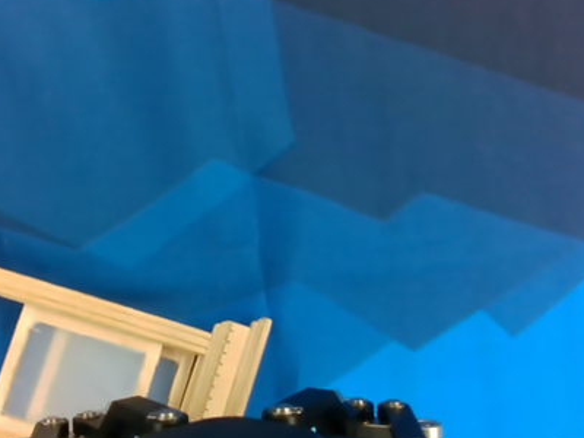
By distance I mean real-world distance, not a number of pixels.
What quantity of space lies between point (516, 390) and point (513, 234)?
0.070 m

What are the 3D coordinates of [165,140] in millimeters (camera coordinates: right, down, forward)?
(-56, -35, 289)

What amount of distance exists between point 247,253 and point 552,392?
0.151 m

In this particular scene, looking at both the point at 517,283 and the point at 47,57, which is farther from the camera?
the point at 517,283

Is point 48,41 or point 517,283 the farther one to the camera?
point 517,283

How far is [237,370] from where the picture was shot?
0.873 ft

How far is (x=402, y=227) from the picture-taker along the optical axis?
30.4 cm

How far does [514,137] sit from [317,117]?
0.092 metres

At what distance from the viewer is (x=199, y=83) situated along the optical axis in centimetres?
29.4

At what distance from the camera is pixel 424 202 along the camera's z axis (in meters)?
0.307

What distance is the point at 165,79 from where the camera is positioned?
291 millimetres

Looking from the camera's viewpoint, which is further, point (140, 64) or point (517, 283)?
point (517, 283)

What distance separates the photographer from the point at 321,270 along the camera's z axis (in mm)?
296

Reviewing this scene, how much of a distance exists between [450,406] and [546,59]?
167 millimetres

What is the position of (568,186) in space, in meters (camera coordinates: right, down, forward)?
(0.127, -0.015, 0.319)

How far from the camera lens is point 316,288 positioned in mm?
294

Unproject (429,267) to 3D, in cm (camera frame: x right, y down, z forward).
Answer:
(6.2, 2.2, 30.4)

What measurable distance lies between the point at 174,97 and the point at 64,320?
0.355 feet

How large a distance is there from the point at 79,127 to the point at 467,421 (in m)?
0.215

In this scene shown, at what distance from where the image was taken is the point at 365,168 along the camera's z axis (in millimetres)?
303

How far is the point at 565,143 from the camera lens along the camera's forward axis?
1.053 ft
